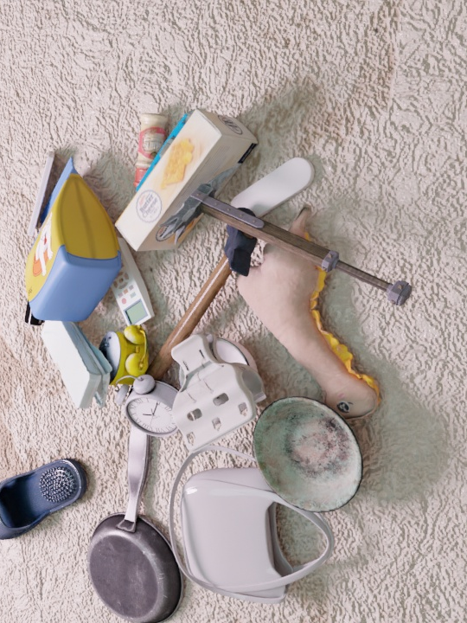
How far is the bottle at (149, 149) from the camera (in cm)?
116.9
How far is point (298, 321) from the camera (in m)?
1.006
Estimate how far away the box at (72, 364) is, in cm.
122.9
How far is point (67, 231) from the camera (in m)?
1.170
